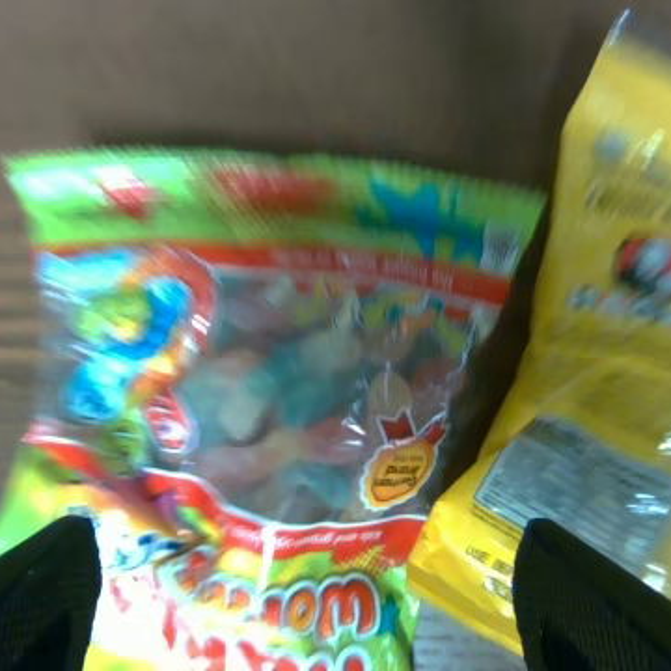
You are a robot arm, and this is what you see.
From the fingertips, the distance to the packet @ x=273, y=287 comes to 8.5 cm.
